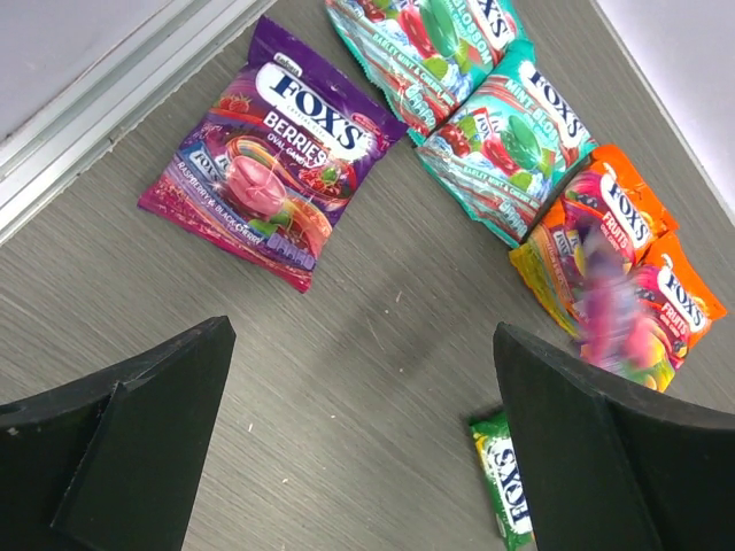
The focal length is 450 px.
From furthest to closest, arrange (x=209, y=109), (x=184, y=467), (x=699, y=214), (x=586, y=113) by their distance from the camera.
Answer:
1. (x=699, y=214)
2. (x=586, y=113)
3. (x=209, y=109)
4. (x=184, y=467)

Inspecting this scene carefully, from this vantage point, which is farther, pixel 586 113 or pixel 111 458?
pixel 586 113

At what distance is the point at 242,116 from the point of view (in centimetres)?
32.5

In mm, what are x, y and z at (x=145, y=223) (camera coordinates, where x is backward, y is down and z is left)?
(-332, -40, 165)

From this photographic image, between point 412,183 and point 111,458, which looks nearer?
point 111,458

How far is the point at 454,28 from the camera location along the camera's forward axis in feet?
1.257

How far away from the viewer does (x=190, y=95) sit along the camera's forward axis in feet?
1.111

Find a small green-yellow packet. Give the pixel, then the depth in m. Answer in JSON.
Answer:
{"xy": [503, 483], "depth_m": 0.419}

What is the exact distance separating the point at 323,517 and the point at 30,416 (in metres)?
0.372

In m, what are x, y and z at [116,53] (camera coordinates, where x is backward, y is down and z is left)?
(-0.322, -0.162, 0.182)

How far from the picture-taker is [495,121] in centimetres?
39.8

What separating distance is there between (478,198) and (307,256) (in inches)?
6.52

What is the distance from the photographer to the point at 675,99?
50.4 centimetres

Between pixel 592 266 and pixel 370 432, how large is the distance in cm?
26.6

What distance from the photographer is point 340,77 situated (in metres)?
0.349

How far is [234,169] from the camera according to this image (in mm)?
329

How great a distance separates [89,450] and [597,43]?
0.564 meters

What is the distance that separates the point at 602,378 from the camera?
9.5 centimetres
